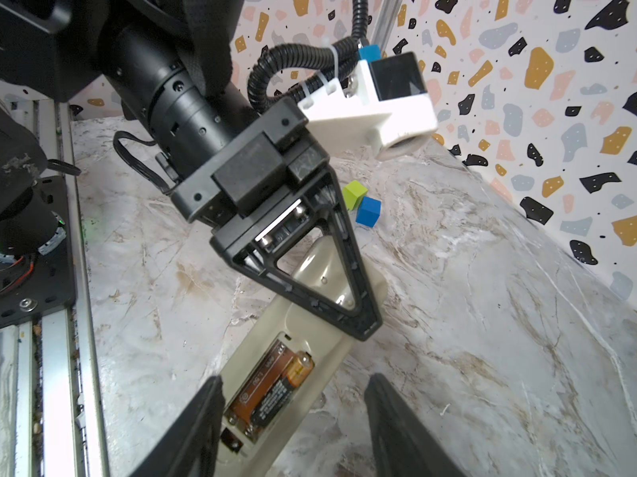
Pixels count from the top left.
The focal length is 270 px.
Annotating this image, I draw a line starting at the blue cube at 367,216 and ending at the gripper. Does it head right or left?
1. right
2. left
2
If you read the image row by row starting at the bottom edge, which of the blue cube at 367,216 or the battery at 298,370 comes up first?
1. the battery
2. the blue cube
1
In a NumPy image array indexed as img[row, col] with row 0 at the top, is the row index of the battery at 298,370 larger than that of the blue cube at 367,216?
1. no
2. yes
2
